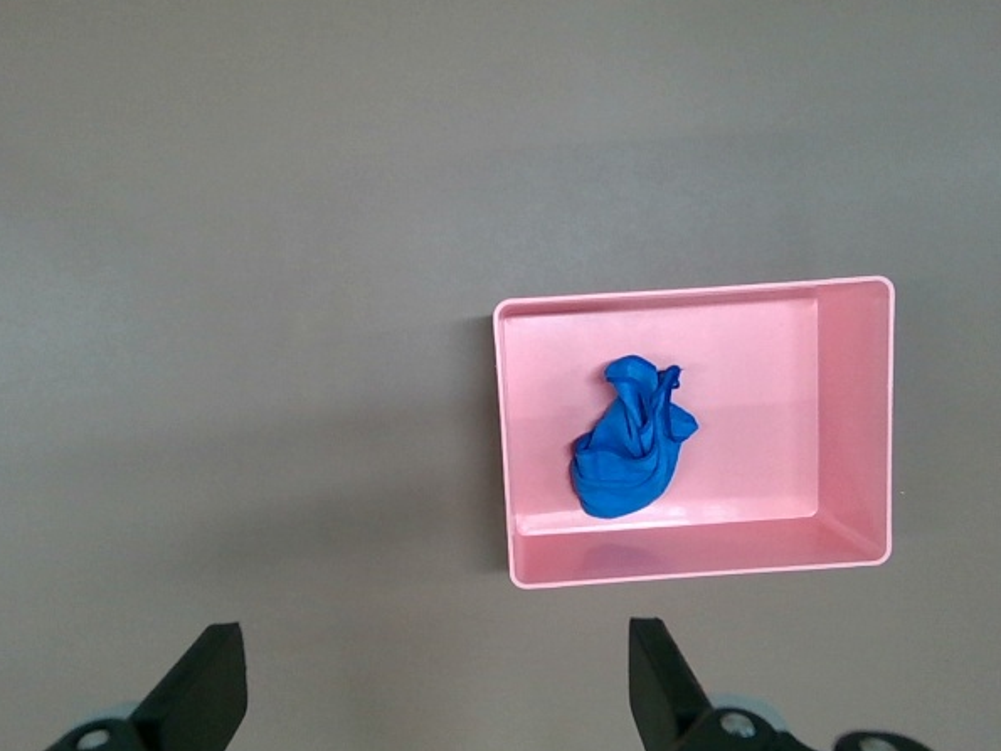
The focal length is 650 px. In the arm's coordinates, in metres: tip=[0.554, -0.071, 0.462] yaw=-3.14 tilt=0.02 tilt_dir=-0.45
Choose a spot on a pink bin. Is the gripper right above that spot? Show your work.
Pink bin: pixel (693, 569)
Where the gripper would land: (474, 406)
Error right in the image ≈ 0.187 m
Error up in the image ≈ -0.130 m
Image right, in the arm's axes = (cos(yaw), sin(yaw)) = (cos(-3.14), sin(-3.14)) = (-1.000, -0.002)
Image up, in the arm's axes = (-sin(yaw), cos(yaw)) = (0.002, -1.000)
Move = error right · image right + error up · image up = 0.187 · (-1.000, -0.002) + (-0.130) · (0.002, -1.000) = (-0.187, 0.130) m
Target = tip + move = (0.554, -0.071) + (-0.187, 0.130) = (0.367, 0.059) m
Distance to move = √((-0.187)² + 0.130²) = 0.228 m
Lined up (within 0.02 m)? 0.228 ≥ 0.02, so no
